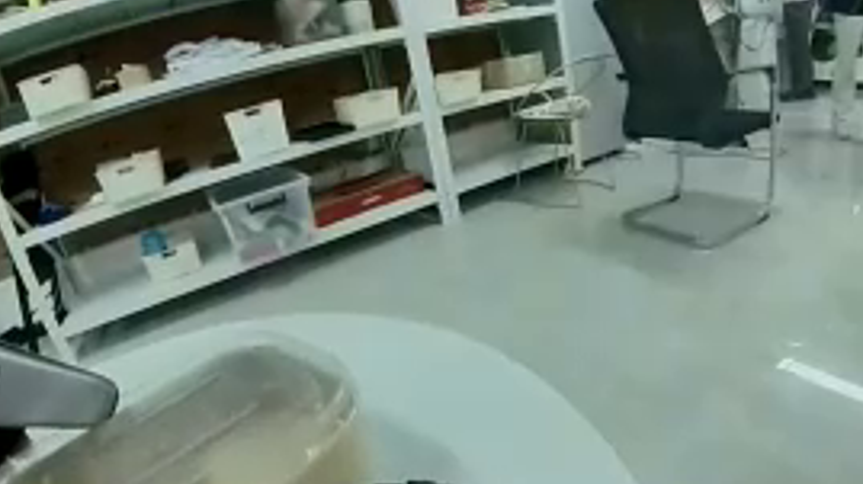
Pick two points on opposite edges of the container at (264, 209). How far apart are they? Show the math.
Actual size: about 36.0 cm
Opposite edges: (227, 228), (309, 200)
Size in the image = sqrt((309 - 227)^2 + (228 - 200)^2) = 87 px
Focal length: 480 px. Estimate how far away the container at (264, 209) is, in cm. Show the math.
Depth = focal length * actual size / size in the image = 480 * 36.0 / 87 = 198.6 cm
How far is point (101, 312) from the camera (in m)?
1.808
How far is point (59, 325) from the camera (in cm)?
175.1
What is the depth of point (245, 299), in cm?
203.7
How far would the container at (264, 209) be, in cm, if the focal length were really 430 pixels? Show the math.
Depth = focal length * actual size / size in the image = 430 * 36.0 / 87 = 177.9 cm
